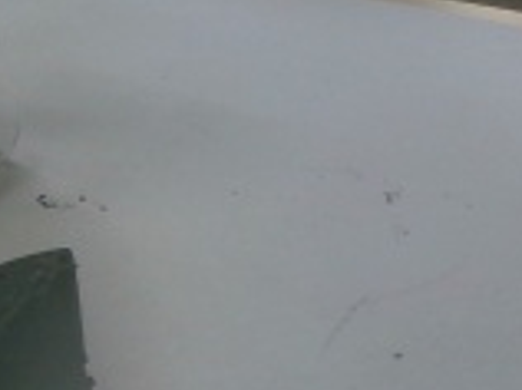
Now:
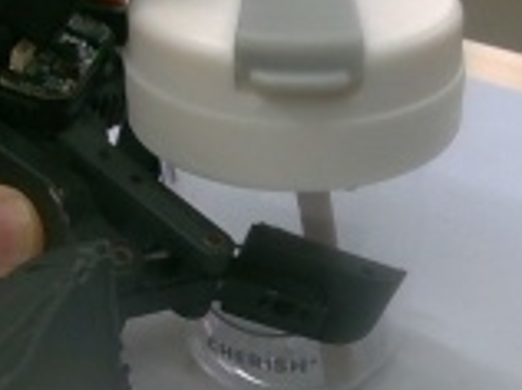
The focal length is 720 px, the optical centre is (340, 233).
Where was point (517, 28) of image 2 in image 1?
hidden
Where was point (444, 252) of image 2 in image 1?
[370, 101]
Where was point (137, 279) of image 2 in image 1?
moved
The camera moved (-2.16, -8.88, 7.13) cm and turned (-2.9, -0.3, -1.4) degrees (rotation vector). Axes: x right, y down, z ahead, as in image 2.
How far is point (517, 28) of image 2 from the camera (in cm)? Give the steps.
Same point in image 1: hidden, so can't triangulate
Estimated depth ≈ 151.9 cm
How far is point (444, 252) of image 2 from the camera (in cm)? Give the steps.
Same point in image 1: (370, 101)
Lens distortion: small
Without the rotation = (370, 101) rotated by (2.9, 0.3, 1.4) degrees = (378, 64)
Disparity in y = 64 - 252 = -188 px
Pixels from centre = 64 - 233 = -169 px
Depth = (focal length * move down - pixels from centre * move ahead) / disparity = (720 * (-8.88) - (-169) * 7.13) / (-188) = (-6393.6 - (-1204.97)) / (-188) = -5188.63 / (-188) = 27.6 cm
